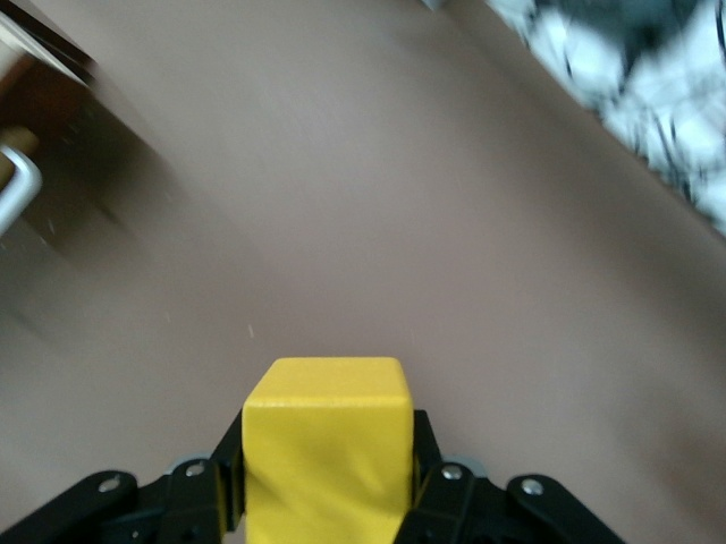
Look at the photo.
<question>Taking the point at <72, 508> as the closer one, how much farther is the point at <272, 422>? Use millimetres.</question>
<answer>by 28 millimeters</answer>
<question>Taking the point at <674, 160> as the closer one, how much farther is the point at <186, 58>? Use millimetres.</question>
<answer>by 69 millimeters</answer>
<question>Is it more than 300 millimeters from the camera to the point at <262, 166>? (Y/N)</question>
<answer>Y.</answer>
